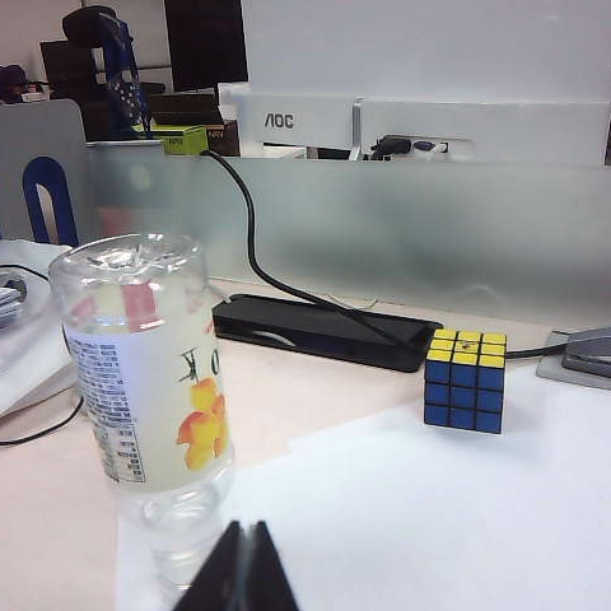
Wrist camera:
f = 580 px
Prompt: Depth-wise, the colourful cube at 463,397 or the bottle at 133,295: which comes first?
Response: Going with the bottle.

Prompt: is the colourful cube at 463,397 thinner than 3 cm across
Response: nope

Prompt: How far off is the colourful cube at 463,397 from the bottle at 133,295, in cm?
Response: About 28.8 cm.

